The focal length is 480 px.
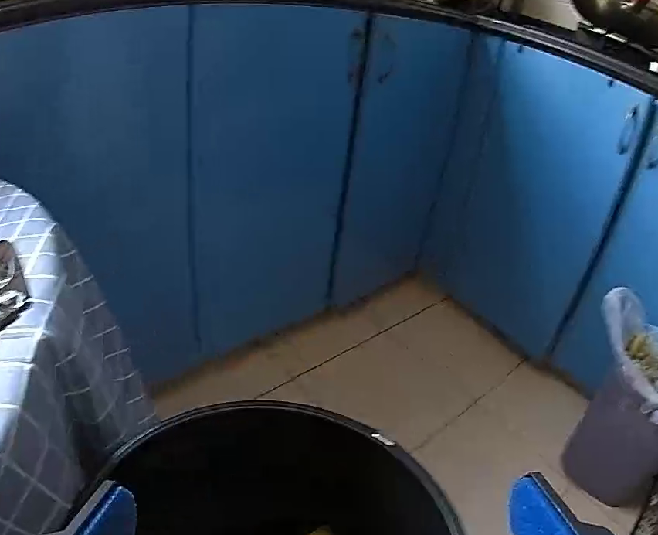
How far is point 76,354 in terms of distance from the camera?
9.49 inches

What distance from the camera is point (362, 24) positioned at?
81.0 centimetres

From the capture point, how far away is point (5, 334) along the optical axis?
0.693 ft

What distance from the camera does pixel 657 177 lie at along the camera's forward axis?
79.6 cm

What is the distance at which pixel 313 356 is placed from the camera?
1.094 metres

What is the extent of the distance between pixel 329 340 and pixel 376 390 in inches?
7.21

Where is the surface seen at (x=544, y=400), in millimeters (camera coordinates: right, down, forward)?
(543, 316, 1068)

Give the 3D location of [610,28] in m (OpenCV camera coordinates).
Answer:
(0.706, -0.646, 0.949)

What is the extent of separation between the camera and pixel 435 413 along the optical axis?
0.997 meters

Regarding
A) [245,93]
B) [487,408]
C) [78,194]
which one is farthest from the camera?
[487,408]

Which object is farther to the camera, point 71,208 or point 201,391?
point 201,391

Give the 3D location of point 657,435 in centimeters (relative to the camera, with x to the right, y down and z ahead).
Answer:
(61.4, 28.1, 68.3)

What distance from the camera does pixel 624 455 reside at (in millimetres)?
749

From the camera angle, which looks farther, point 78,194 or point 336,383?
point 336,383

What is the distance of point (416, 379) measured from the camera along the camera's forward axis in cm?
108.1

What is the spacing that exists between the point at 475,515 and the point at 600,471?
0.968ft

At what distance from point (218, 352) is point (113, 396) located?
28.48 inches

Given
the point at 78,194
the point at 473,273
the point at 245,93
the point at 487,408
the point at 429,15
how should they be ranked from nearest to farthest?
the point at 78,194 < the point at 245,93 < the point at 429,15 < the point at 487,408 < the point at 473,273

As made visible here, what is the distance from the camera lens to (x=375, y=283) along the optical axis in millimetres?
1282

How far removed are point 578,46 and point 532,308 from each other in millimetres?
652

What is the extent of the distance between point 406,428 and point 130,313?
60.4cm

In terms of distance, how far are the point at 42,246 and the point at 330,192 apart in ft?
2.440

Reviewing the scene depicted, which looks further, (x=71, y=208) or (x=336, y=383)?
(x=336, y=383)
